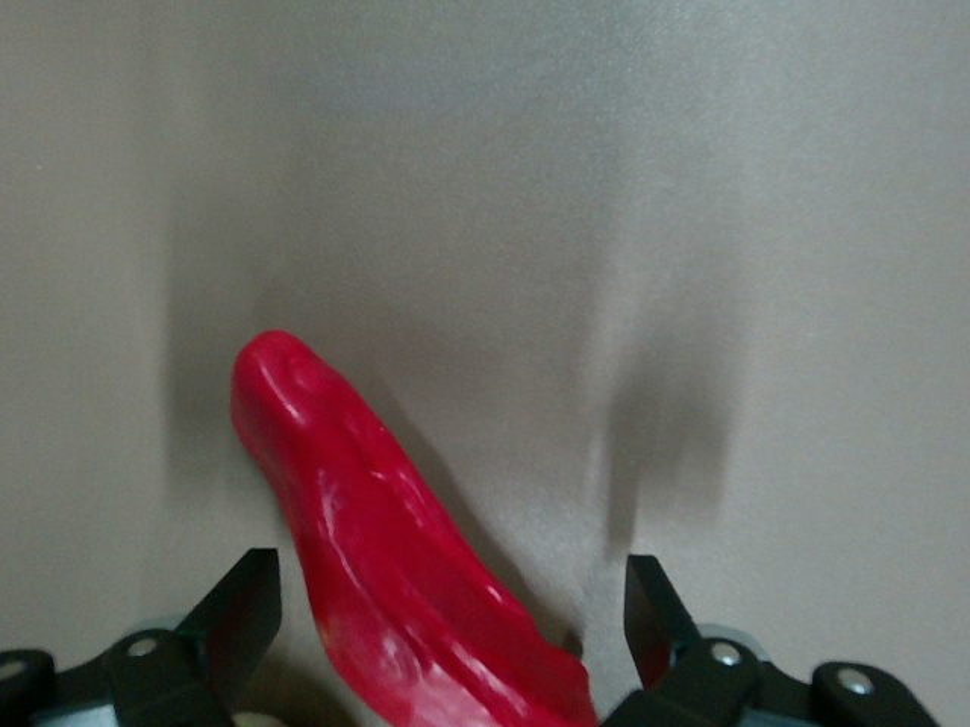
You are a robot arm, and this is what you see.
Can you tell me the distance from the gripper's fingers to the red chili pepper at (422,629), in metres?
0.035m
